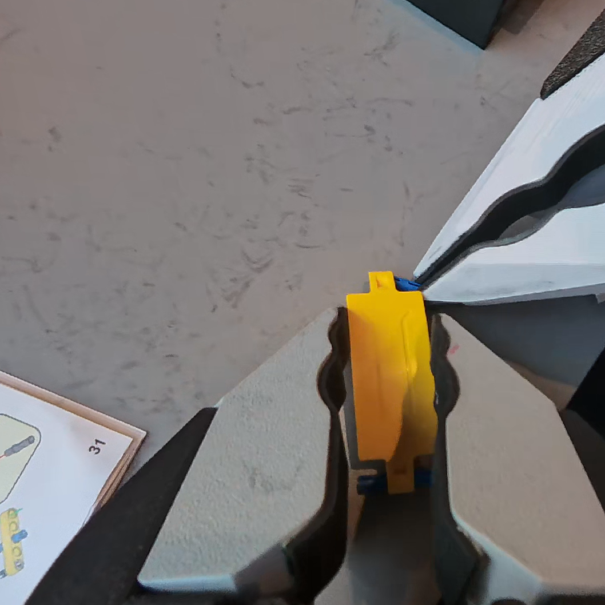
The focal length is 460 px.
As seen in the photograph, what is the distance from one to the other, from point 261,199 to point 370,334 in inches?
2.60

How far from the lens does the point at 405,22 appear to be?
0.677 ft

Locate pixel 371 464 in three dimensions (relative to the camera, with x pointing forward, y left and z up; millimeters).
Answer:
(131, -22, -49)

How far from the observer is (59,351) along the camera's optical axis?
15.3 centimetres

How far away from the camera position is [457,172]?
0.178 meters

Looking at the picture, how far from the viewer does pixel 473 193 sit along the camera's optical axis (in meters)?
0.140

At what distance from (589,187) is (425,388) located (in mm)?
89

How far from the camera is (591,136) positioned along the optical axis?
118mm

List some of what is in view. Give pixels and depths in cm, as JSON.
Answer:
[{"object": "grey table", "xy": [140, 146], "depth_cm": 18.1}, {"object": "blue pin", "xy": [406, 286], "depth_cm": 15.1}]

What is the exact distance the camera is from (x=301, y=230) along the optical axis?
16.8cm

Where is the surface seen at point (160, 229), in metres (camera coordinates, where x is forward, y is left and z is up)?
(0.168, 0.043, 0.022)

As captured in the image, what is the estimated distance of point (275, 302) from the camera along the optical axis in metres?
0.158

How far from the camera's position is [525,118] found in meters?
0.132
